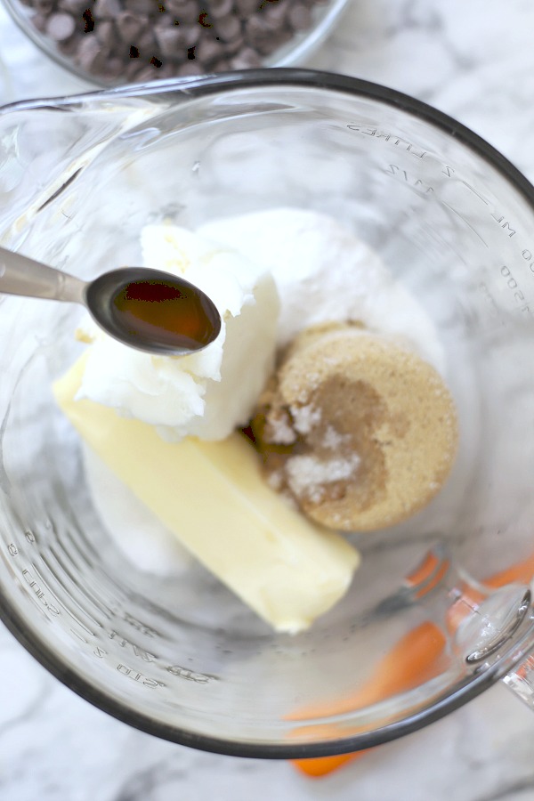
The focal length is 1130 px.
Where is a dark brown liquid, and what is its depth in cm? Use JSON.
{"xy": [166, 313], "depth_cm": 31.8}
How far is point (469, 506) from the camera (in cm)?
37.9
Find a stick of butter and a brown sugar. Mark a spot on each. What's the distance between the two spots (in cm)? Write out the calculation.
Stick of butter: pixel (222, 511), depth ≈ 35.3 cm
Brown sugar: pixel (355, 429), depth ≈ 35.5 cm
Offset across the image ≈ 4.9 cm
Depth offset = 35.5 − 35.3 = 0.2 cm
Distance = √(offset across the image² + depth offset²) = √(4.9² + 0.2²) = 4.9 cm
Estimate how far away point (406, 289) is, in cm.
38.4
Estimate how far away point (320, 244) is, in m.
0.37
